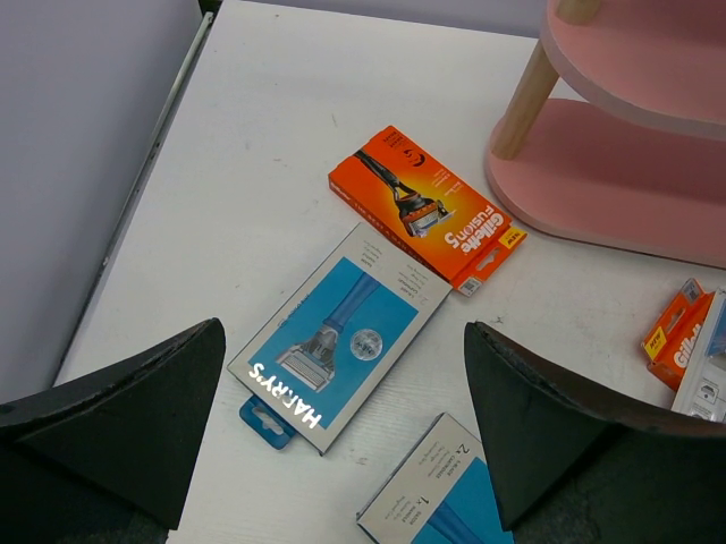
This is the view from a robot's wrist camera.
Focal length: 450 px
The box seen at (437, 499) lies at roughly 35 cm from the camera.
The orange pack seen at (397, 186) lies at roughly 47 cm from the camera.
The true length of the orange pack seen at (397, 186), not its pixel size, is 19 cm.
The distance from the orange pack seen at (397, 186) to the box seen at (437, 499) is 30 cm.
